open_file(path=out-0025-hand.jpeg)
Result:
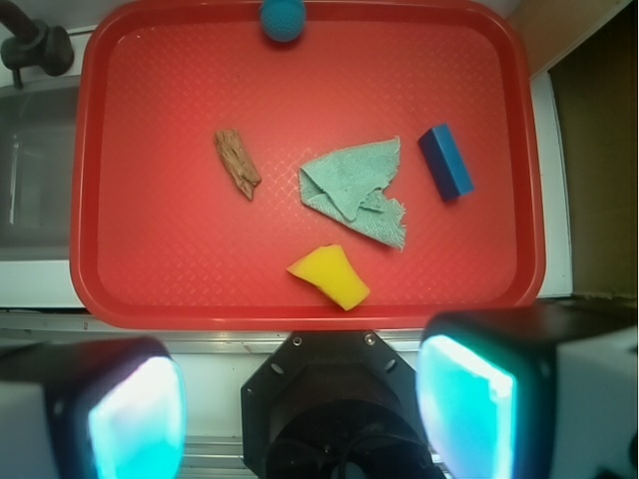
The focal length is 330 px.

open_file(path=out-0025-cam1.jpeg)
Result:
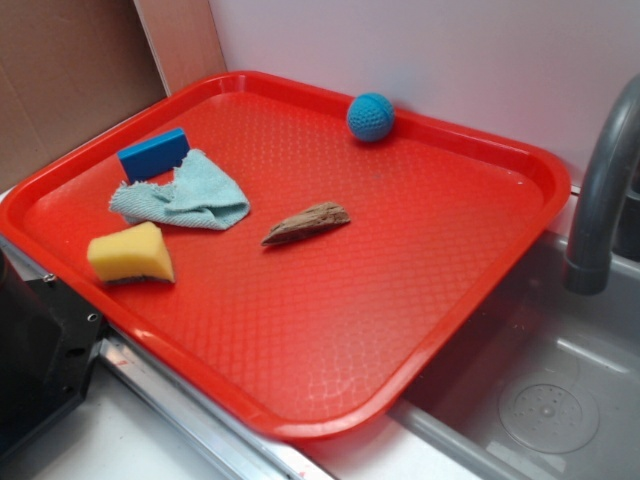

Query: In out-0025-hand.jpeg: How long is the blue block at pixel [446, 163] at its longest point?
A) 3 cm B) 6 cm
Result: B) 6 cm
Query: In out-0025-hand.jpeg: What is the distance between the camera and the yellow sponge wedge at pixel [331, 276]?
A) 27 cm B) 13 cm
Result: A) 27 cm
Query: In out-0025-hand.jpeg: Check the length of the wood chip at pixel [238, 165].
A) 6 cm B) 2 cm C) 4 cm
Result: A) 6 cm
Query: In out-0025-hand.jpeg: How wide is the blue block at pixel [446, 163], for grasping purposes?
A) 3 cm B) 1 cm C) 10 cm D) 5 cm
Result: A) 3 cm
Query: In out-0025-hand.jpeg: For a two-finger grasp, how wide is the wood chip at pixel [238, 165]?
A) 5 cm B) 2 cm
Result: B) 2 cm
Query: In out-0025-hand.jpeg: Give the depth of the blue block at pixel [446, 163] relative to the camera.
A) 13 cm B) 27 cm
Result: B) 27 cm
